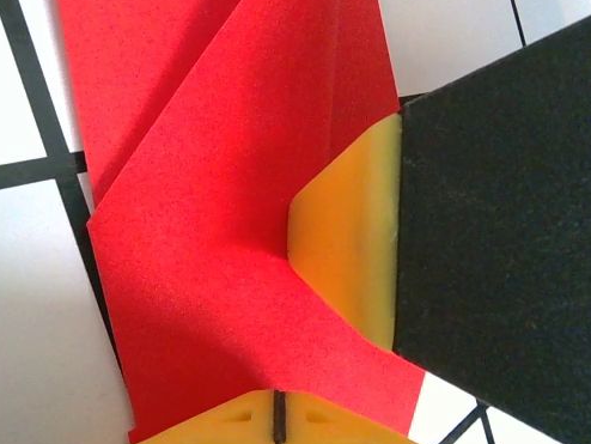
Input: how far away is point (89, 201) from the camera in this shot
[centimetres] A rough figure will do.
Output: 9 cm.
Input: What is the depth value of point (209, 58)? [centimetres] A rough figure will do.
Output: 10 cm.
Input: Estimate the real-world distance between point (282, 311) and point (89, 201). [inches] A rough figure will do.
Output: 2 in.
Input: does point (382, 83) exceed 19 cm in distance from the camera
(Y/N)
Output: N.
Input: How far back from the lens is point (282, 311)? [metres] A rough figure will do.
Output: 0.11 m.
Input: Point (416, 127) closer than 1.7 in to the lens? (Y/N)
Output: N.
